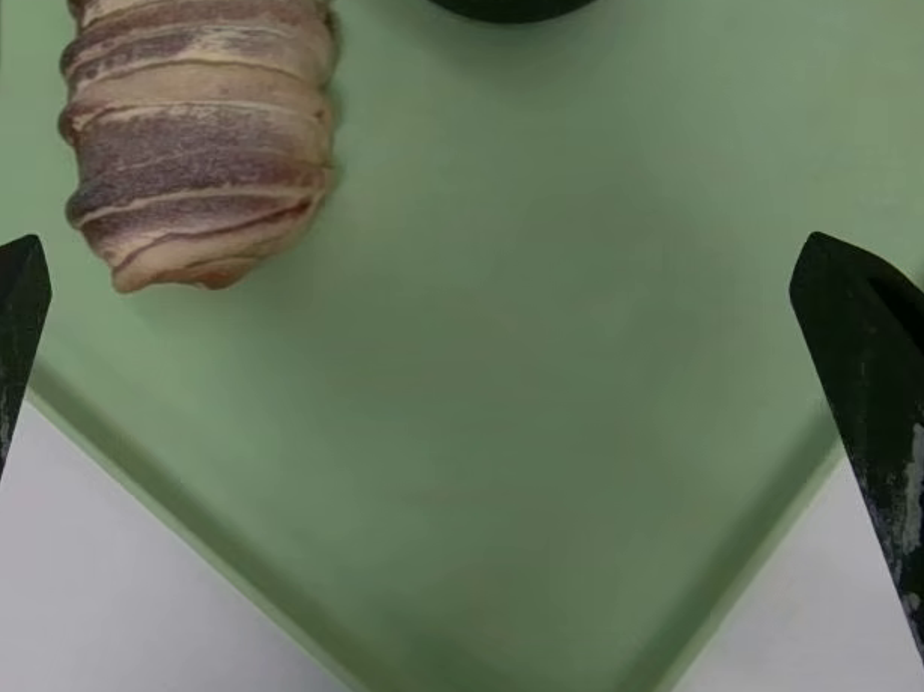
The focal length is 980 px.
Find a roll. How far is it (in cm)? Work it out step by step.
Position in the image: (200, 18)
Edges: (75, 27), (334, 27)
Span in the image = 334 - 75 = 259 px
Real span ≈ 6.4 cm
Depth = focal length * real span / span in the image = 980 * 6.4 / 259 = 24.2 cm
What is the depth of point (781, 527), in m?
0.216
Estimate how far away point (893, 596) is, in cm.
21.5
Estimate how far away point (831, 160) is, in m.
0.236
